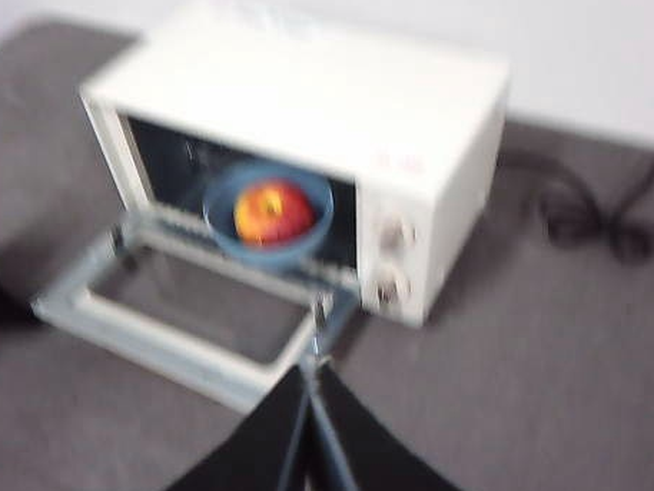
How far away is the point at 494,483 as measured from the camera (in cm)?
55.1

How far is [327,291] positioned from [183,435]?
19.2 centimetres

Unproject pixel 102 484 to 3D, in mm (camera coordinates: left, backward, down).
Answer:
(196, -558, 209)

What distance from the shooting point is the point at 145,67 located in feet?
2.038

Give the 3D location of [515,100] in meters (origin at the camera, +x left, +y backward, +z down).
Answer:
(-0.251, -0.871, -0.193)

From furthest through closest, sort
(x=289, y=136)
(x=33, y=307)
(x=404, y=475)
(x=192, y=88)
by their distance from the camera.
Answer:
(x=33, y=307) → (x=192, y=88) → (x=289, y=136) → (x=404, y=475)

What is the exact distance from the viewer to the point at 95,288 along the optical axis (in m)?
0.704

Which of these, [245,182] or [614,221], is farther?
[614,221]

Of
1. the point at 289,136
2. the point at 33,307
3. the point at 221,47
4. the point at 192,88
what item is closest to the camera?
the point at 289,136

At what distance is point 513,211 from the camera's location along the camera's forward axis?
0.760m

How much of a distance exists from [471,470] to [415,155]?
27.4 cm

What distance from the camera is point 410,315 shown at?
2.041 feet

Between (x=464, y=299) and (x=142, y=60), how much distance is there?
40.4 cm

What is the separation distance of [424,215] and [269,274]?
231mm

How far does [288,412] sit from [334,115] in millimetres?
476

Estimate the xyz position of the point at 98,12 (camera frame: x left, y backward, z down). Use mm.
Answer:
(379, -1070, -386)

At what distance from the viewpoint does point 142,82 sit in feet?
1.981

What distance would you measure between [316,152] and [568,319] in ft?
1.056

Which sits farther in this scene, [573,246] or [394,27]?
[394,27]

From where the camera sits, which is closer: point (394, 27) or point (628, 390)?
point (628, 390)

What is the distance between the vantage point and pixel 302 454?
0.109m

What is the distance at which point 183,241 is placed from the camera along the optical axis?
0.703 metres

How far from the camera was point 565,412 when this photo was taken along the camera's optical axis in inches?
23.31
